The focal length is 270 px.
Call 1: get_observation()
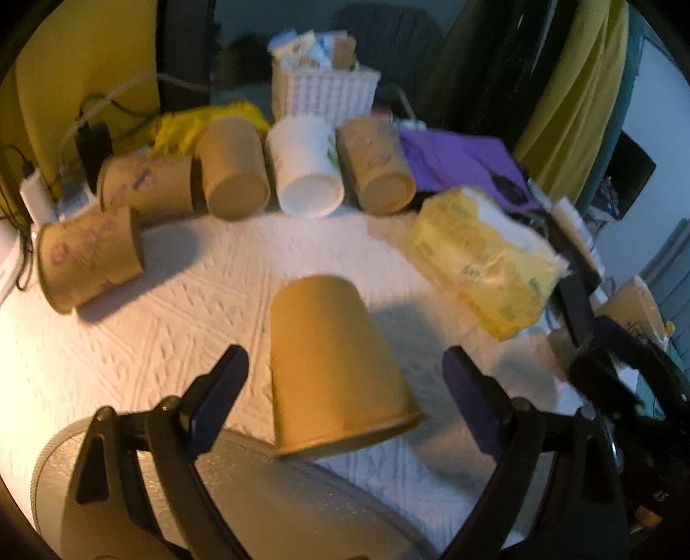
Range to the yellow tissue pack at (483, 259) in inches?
approximately 7 inches

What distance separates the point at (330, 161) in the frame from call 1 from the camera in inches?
approximately 8 inches

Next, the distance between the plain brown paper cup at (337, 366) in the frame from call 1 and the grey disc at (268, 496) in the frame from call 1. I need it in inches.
approximately 3 inches

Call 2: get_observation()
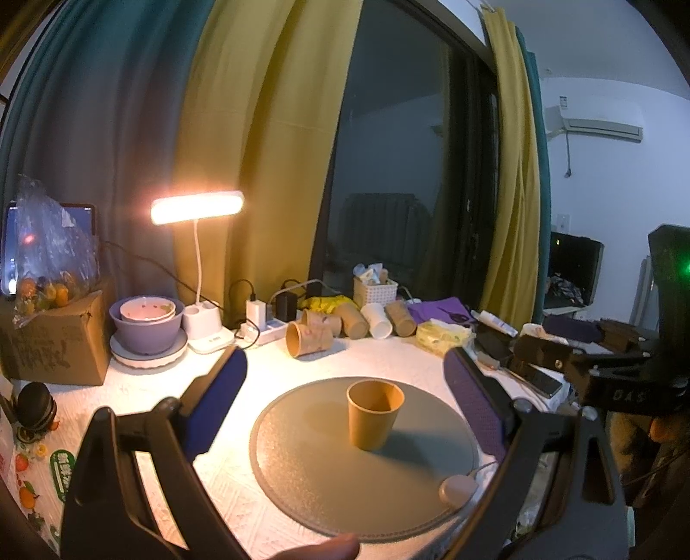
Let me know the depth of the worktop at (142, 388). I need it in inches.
approximately 12 inches

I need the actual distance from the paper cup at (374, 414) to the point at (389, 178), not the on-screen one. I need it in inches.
approximately 33 inches

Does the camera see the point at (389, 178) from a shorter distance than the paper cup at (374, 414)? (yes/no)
no

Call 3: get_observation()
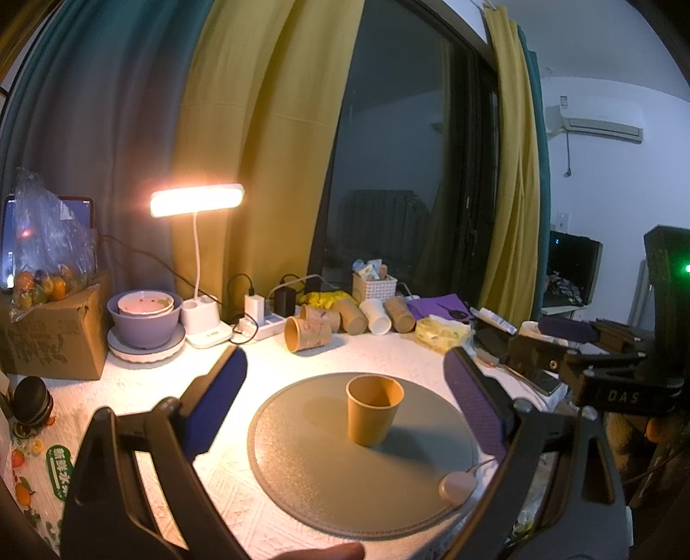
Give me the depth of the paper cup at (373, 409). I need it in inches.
approximately 10 inches

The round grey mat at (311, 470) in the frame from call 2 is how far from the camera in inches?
approximately 10 inches

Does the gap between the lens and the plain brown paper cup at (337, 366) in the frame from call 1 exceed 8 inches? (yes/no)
no

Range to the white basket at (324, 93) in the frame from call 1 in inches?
approximately 8 inches

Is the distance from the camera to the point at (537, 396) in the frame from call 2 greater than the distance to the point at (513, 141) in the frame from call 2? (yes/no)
no

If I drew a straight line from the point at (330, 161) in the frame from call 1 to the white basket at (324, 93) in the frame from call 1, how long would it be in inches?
approximately 3 inches

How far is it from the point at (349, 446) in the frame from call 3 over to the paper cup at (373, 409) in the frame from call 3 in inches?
approximately 3 inches

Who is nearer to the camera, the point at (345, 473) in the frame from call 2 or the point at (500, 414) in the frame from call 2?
the point at (500, 414) in the frame from call 2

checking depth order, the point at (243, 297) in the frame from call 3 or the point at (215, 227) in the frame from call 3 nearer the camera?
the point at (215, 227) in the frame from call 3

